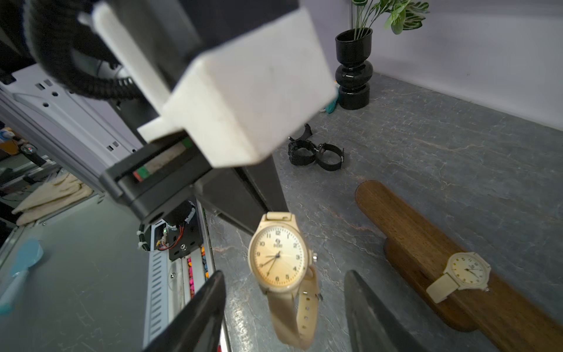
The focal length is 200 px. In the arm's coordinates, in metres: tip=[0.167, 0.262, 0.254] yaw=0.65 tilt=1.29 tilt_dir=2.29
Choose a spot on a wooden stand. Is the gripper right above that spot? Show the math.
Wooden stand: pixel (407, 246)
Spot straight below the gripper: (284, 283)
Offset right in the picture ≈ 0.116 m
Offset up in the picture ≈ 0.084 m
Picture right, in the arm's axes = (cos(yaw), sin(yaw)) = (cos(0.65), sin(0.65)) = (0.796, 0.605)
Picture up, in the arm's axes = (-sin(yaw), cos(yaw)) = (-0.605, 0.796)
Move = offset right × picture right + offset up × picture up = 0.116 × (0.796, 0.605) + 0.084 × (-0.605, 0.796) = (0.042, 0.137) m
Goal = tip + move = (0.167, 0.262) + (0.042, 0.137) = (0.209, 0.399) m
Length of the move = √(0.042² + 0.137²) = 0.143 m
Lined up (within 0.02 m)? 0.143 ≥ 0.02, so no
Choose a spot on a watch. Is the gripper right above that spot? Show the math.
Watch: pixel (468, 269)
Spot straight below the gripper: (284, 283)
Offset right in the picture ≈ 0.157 m
Offset up in the picture ≈ 0.048 m
Picture right, in the arm's axes = (cos(yaw), sin(yaw)) = (cos(0.65), sin(0.65)) = (0.796, 0.605)
Picture up, in the arm's axes = (-sin(yaw), cos(yaw)) = (-0.605, 0.796)
Move = offset right × picture right + offset up × picture up = 0.157 × (0.796, 0.605) + 0.048 × (-0.605, 0.796) = (0.096, 0.133) m
Goal = tip + move = (0.167, 0.262) + (0.096, 0.133) = (0.263, 0.395) m
Length of the move = √(0.096² + 0.133²) = 0.164 m
Lined up (within 0.02 m)? 0.164 ≥ 0.02, so no
